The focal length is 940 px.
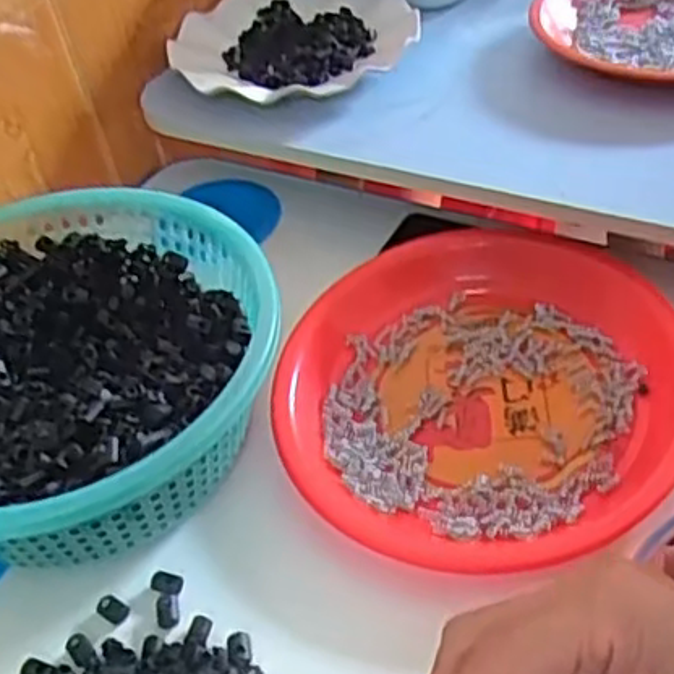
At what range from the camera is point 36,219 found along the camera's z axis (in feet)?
1.987

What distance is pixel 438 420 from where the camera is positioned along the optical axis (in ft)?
1.734

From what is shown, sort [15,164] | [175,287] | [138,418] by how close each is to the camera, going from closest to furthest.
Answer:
1. [138,418]
2. [175,287]
3. [15,164]

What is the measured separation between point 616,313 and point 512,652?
13.01 inches

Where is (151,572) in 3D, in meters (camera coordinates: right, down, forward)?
(-0.096, 0.122, 0.493)

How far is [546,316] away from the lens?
0.563 meters

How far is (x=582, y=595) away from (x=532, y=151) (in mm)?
398

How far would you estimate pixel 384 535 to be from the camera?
0.474 m

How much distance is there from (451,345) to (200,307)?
0.153 metres

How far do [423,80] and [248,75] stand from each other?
0.140 m

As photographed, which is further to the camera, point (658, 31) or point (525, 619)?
point (658, 31)

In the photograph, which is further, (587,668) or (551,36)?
(551,36)

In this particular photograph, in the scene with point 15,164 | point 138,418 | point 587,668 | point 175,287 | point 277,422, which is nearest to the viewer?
point 587,668

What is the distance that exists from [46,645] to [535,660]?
1.006ft

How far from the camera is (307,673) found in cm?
44.3

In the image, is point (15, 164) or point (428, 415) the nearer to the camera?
point (428, 415)

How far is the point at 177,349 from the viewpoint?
55.6cm

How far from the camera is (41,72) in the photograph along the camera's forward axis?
666mm

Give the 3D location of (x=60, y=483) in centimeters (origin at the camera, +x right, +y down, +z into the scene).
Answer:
(-13.3, 7.1, 46.0)

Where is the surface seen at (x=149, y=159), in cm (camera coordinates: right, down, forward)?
(-15.2, -14.5, 77.3)

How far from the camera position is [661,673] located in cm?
24.5

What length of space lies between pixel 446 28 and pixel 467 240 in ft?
0.771

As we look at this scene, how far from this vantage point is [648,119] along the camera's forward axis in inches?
24.25
